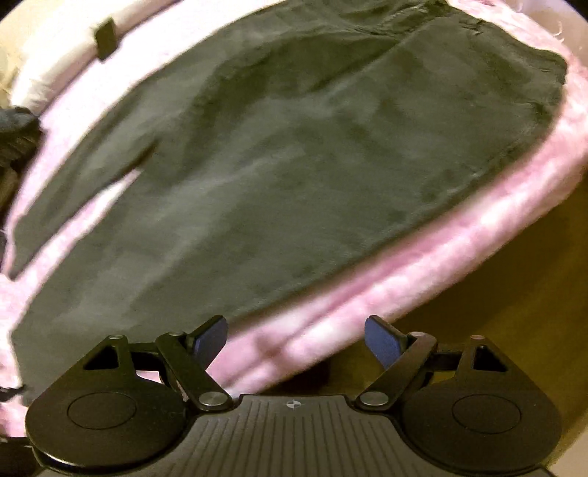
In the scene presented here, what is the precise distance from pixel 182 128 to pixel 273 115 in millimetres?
111

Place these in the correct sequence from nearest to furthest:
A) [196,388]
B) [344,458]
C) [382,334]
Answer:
[344,458] → [196,388] → [382,334]

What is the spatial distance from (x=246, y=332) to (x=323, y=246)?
8.8cm

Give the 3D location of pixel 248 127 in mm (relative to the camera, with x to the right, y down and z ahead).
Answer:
(-39, -118, 244)

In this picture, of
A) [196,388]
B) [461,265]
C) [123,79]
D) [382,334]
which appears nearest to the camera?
[196,388]

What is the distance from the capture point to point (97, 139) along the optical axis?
341 millimetres

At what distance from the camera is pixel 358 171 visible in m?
0.202

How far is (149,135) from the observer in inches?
11.95

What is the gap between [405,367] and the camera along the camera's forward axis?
0.069 metres

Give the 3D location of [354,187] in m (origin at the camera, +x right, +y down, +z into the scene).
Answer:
(0.049, -0.047, 0.200)

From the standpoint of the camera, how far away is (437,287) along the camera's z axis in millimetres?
183

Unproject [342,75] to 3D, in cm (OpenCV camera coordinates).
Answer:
(5.4, -17.5, 23.0)

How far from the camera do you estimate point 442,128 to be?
0.628 feet

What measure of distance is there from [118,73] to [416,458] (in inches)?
27.05

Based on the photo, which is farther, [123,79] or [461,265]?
[123,79]

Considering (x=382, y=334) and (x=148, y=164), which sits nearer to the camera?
(x=382, y=334)

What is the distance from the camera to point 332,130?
21.7 centimetres

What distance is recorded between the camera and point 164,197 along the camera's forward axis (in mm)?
259

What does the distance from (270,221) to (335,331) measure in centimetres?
9.6

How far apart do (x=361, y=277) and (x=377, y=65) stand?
8.33 inches

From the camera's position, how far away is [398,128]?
0.658 ft

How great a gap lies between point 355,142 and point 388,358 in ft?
0.568
